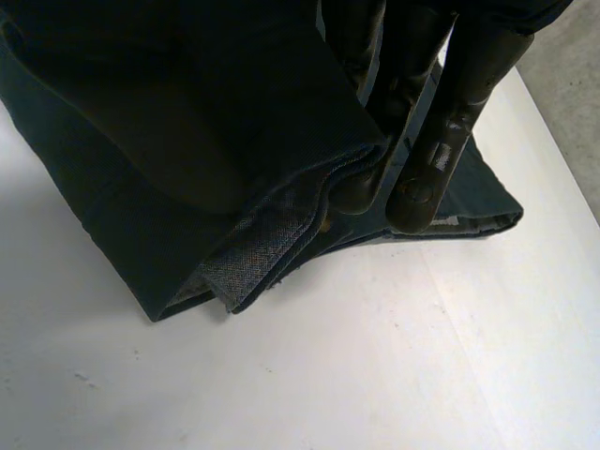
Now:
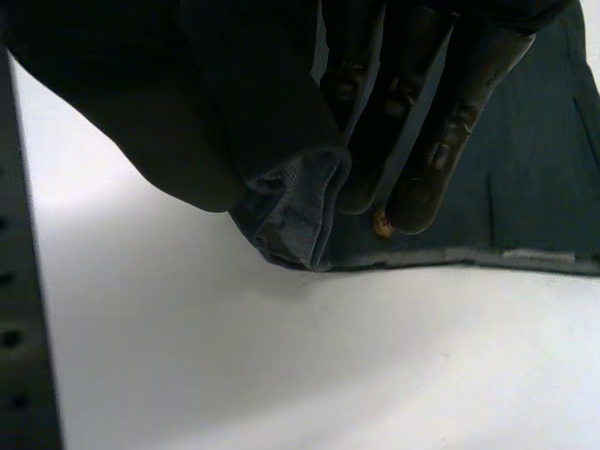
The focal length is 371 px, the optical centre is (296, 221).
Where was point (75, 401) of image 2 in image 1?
out of view
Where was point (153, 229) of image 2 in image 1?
out of view
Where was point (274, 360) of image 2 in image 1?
out of view
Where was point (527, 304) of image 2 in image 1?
[368, 362]
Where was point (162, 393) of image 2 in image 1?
out of view
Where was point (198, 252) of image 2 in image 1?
out of view
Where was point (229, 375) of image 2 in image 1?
out of view
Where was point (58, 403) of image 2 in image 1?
out of view
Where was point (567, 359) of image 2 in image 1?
[419, 430]
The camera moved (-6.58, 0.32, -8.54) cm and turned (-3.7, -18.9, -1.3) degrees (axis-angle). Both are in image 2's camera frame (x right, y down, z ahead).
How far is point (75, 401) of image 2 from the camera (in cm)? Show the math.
In image 1: out of view, so can't triangulate
Depth by eye ≈ 17.1 cm
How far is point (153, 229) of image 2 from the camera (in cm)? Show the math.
In image 1: out of view, so can't triangulate
Depth by eye ≈ 19.8 cm
